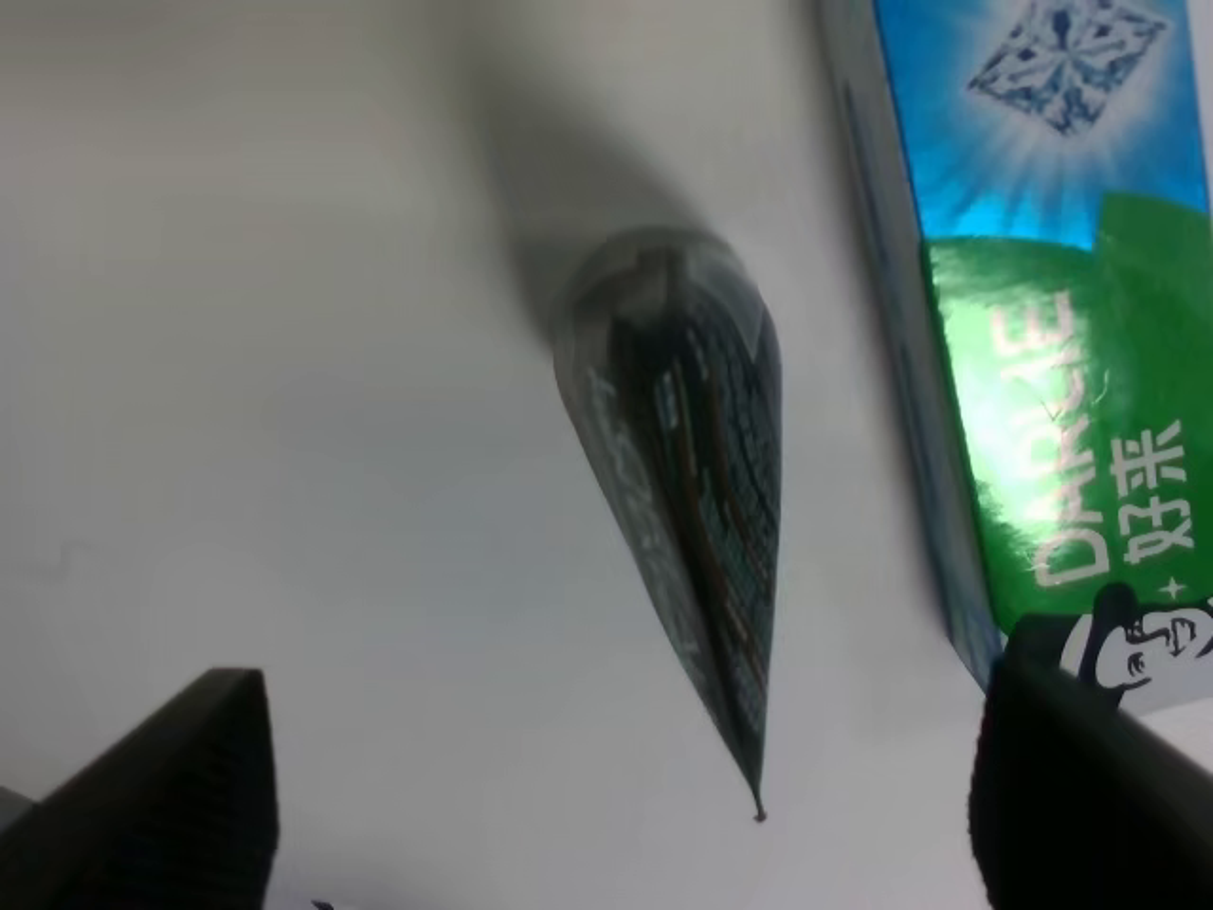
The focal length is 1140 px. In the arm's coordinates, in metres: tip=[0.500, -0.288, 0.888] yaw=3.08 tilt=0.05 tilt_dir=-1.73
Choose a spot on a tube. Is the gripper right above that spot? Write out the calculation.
Tube: pixel (692, 476)
Where the gripper would land: (631, 556)
Gap right in the image ≈ 0.009 m
Gap up in the image ≈ 0.013 m
Image right, in the arm's axes = (cos(yaw), sin(yaw)) = (cos(3.08), sin(3.08)) = (-0.998, 0.062)
Image up, in the arm's axes = (-sin(yaw), cos(yaw)) = (-0.062, -0.998)
Move = gap right · image right + gap up · image up = 0.009 · (-0.998, 0.062) + 0.013 · (-0.062, -0.998) = (-0.010, -0.012) m
New position = tip + move = (0.500, -0.288) + (-0.010, -0.012) = (0.490, -0.300) m
Distance to move = √((-0.010)² + (-0.012)²) = 0.016 m
Lined up (within 0.02 m)? 0.016 < 0.02, so yes
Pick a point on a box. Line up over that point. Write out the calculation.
Box: pixel (1024, 285)
Where the gripper would land: (631, 556)
Gap right in the image ≈ 0.079 m
Gap up in the image ≈ 0.026 m
Image right, in the arm's axes = (cos(yaw), sin(yaw)) = (cos(3.08), sin(3.08)) = (-0.998, 0.062)
Image up, in the arm's axes = (-sin(yaw), cos(yaw)) = (-0.062, -0.998)
Move = gap right · image right + gap up · image up = 0.079 · (-0.998, 0.062) + 0.026 · (-0.062, -0.998) = (-0.080, -0.021) m
New position = tip + move = (0.500, -0.288) + (-0.080, -0.021) = (0.420, -0.309) m
Distance to move = √((-0.080)² + (-0.021)²) = 0.083 m
Lined up already (within 0.02 m)? 0.083 ≥ 0.02, so no
